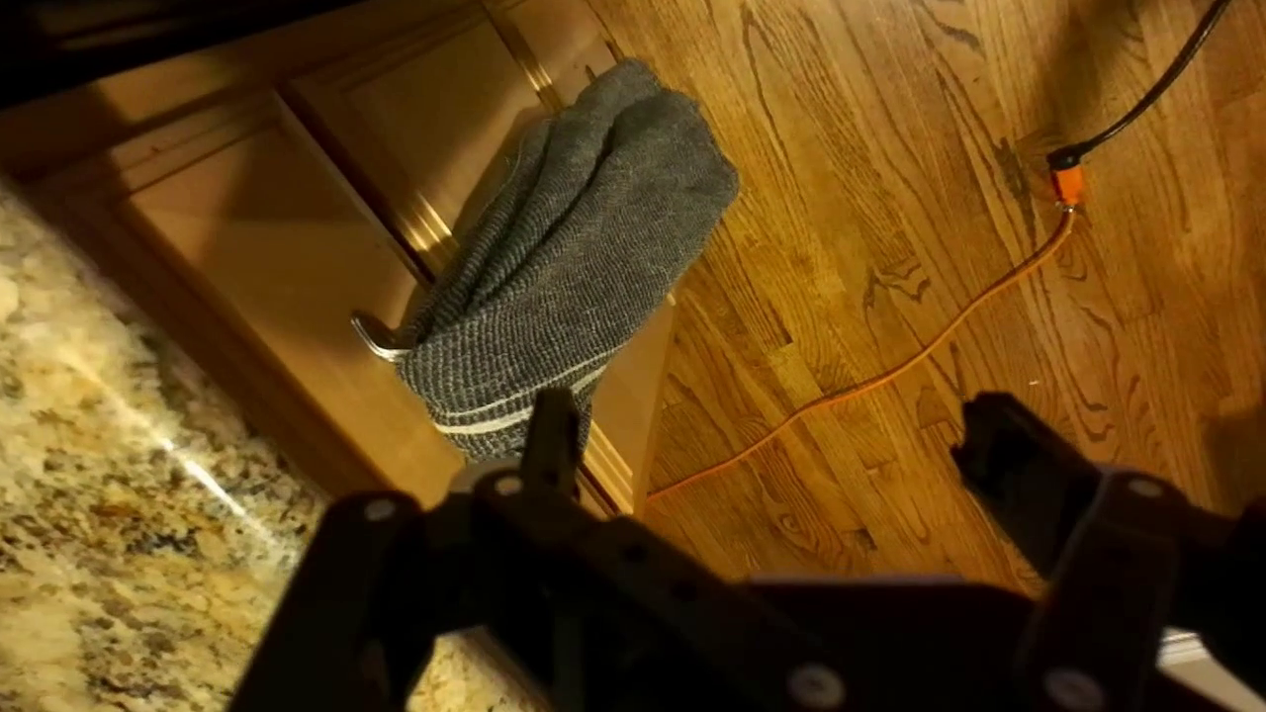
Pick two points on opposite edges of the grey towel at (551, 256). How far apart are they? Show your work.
Real size ~ 11.0 cm
Opposite edges: (483, 213), (647, 317)
Size in pixels = sqrt((647 - 483)**2 + (317 - 213)**2) = 194 px
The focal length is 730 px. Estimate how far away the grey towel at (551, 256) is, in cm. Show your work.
Depth = focal length * real size / size in pixels = 730 * 11.0 / 194 = 41.4 cm
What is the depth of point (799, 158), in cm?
105.6
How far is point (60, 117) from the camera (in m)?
0.26
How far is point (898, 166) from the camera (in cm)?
104.3
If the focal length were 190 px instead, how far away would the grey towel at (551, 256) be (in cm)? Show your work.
Depth = focal length * real size / size in pixels = 190 * 11.0 / 194 = 10.8 cm
